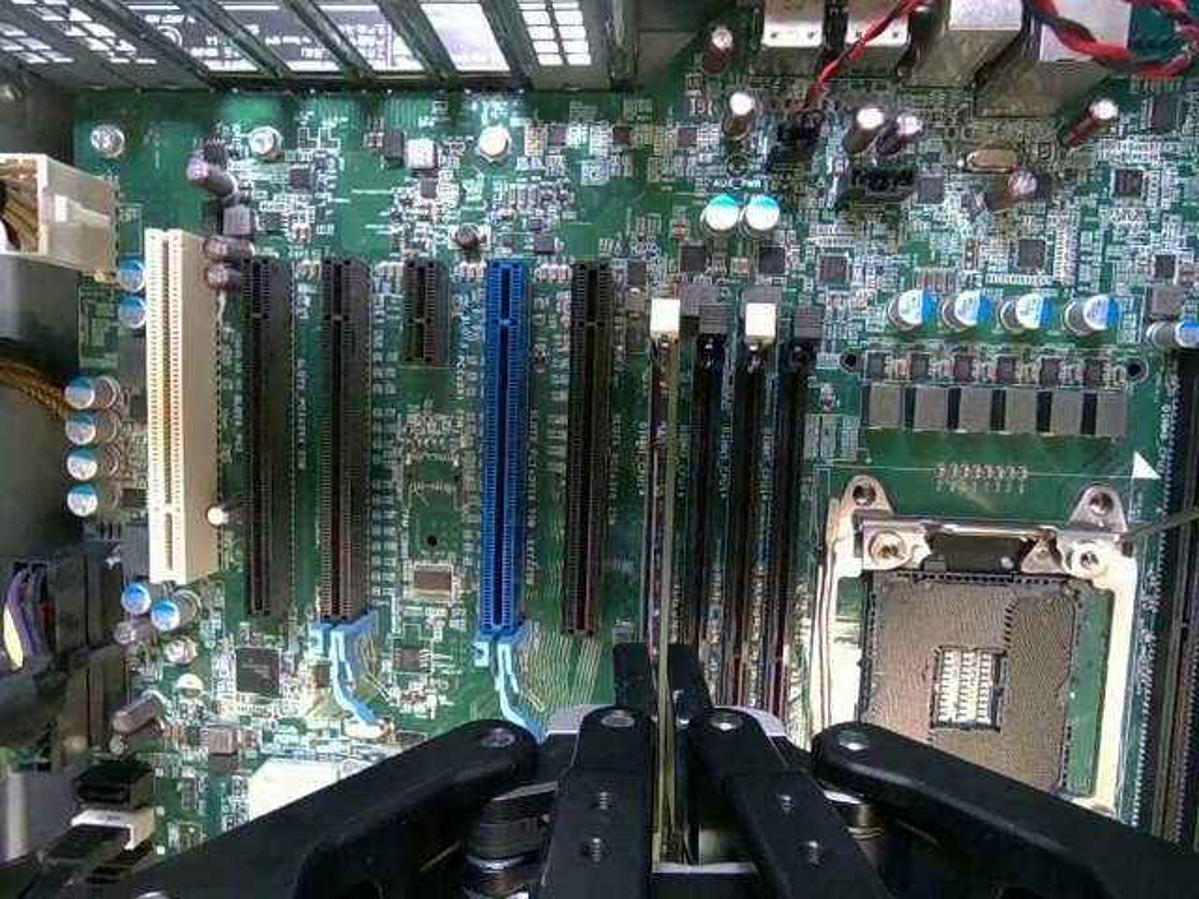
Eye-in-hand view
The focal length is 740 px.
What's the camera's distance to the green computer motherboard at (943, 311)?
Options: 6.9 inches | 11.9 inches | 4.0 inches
6.9 inches
